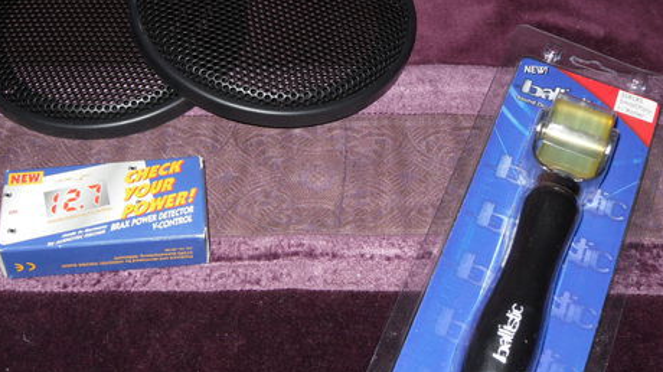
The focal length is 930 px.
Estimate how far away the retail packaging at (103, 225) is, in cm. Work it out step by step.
Edge pixels: (0, 226), (207, 209)
Real size ≈ 10.3 cm
Size in the image = √((207 − 0)² + (226 − 209)²) = 208 px
Depth = focal length × real size / size in the image = 930 × 10.3 / 208 = 46.1 cm
